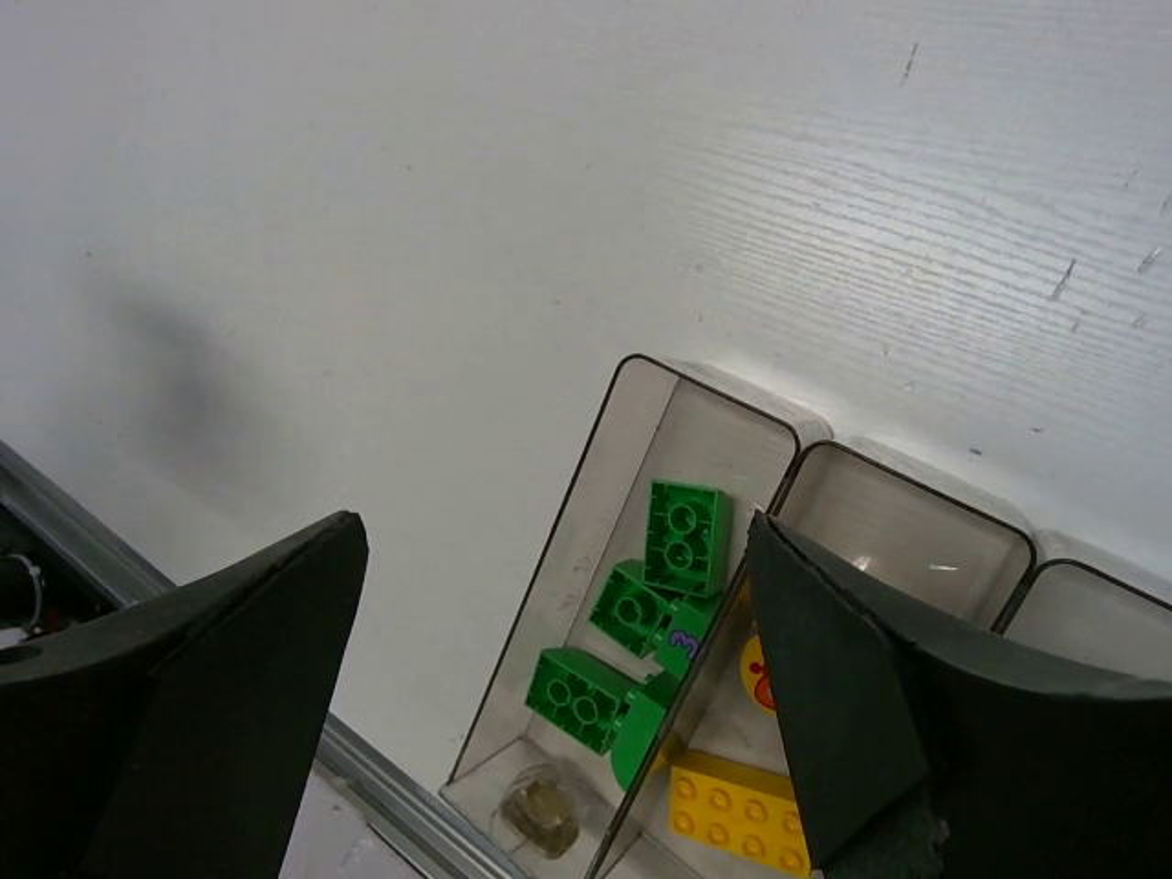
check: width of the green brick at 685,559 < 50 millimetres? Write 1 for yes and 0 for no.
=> 1
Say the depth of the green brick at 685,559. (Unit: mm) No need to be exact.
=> 317 millimetres
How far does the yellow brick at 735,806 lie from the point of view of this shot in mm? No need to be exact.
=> 306 millimetres
